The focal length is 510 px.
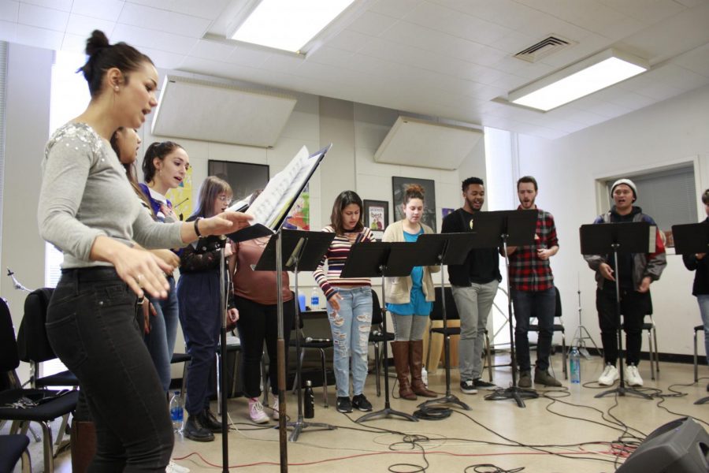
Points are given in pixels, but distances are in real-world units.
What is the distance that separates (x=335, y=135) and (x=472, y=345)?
314 cm

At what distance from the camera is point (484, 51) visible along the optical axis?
4738 millimetres

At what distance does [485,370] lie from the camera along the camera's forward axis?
569cm

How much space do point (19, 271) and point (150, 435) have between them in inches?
163

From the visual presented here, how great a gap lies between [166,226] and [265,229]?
0.91 ft

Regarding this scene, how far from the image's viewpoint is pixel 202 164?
5.33m

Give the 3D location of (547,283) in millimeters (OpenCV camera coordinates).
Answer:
(1649, 401, 4324)

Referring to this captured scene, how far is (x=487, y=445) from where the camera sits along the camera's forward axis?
9.19ft

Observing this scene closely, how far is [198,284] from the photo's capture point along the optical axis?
3064 mm

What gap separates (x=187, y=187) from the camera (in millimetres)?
5250

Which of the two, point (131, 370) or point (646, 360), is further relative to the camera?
point (646, 360)

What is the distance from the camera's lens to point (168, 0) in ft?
12.1

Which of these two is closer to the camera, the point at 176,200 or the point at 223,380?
the point at 223,380

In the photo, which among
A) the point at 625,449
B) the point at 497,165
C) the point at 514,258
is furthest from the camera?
the point at 497,165

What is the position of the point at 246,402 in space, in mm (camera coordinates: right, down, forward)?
(-922, 1412, 4301)

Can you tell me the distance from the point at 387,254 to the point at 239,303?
1049mm

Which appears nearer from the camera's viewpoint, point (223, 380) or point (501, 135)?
point (223, 380)

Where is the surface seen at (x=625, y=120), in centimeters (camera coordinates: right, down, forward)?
(348, -149, 648)

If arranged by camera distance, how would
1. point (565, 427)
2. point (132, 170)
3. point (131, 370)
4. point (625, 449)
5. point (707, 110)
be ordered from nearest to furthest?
1. point (131, 370)
2. point (132, 170)
3. point (625, 449)
4. point (565, 427)
5. point (707, 110)

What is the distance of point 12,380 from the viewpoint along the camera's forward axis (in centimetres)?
266

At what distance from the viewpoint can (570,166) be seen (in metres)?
7.13

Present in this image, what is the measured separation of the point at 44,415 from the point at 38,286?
284 cm

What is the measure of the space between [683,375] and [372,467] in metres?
3.98
